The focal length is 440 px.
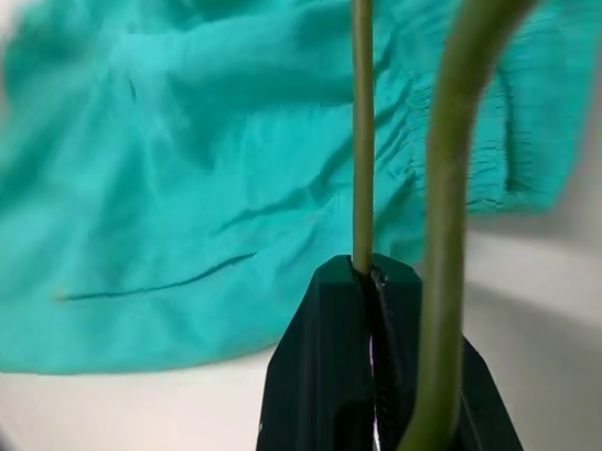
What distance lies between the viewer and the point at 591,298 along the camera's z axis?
0.10 metres

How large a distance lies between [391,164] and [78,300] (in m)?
0.14

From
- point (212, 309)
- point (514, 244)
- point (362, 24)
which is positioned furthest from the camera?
point (212, 309)

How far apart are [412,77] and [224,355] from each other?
112 mm

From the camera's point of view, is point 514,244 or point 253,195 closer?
point 514,244

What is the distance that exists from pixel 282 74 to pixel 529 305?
107mm

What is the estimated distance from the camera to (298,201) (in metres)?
0.15

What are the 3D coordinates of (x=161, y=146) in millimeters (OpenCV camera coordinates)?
(-58, -33, 182)

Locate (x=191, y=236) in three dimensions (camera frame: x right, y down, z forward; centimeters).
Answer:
(-4.3, 0.5, 17.2)

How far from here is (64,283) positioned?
19.4 cm

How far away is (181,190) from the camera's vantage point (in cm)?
17.9

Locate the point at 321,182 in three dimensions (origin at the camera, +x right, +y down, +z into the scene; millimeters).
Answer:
(7, -14, 145)

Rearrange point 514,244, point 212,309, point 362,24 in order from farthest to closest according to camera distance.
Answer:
point 212,309
point 514,244
point 362,24

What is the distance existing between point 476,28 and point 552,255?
0.08 meters

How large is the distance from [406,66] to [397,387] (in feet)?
0.35

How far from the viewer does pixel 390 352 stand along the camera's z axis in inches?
2.54

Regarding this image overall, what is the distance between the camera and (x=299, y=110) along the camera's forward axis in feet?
0.51

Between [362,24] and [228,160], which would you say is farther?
[228,160]

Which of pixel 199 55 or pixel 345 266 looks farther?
pixel 199 55

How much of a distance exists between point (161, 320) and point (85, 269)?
51 mm

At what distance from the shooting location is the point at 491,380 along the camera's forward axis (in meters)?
0.06

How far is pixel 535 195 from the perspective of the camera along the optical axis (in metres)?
0.11

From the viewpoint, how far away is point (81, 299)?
0.19 m
